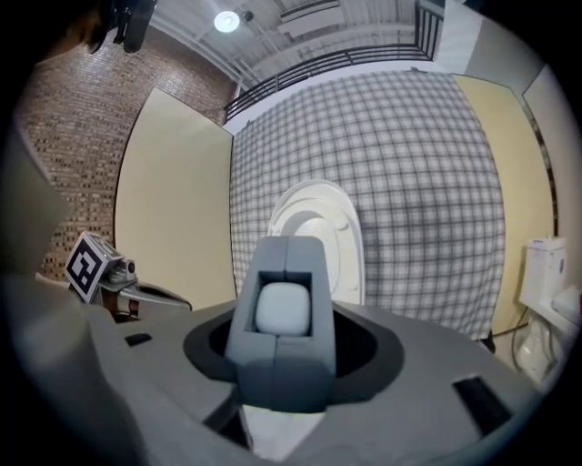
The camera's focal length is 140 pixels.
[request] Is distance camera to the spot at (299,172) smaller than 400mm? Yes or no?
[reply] no
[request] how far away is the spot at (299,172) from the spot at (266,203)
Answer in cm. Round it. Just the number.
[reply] 30
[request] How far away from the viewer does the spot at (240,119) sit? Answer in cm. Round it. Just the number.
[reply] 203
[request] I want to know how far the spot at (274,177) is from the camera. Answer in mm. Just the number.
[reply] 866
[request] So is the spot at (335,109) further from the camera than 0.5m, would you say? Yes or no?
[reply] yes
